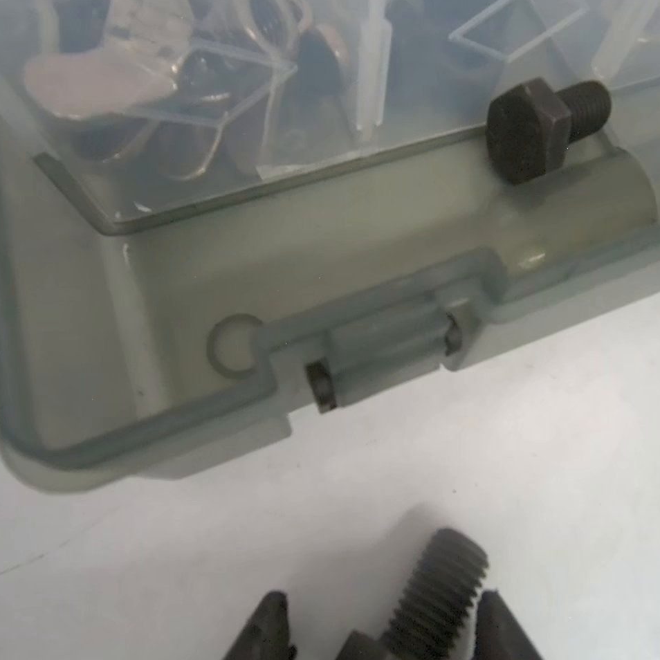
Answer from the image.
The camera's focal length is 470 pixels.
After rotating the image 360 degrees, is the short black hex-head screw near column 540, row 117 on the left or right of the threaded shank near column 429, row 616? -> right
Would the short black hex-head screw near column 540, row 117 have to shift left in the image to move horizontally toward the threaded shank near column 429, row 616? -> yes
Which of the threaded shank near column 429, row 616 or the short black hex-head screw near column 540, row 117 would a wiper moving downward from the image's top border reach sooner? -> the short black hex-head screw
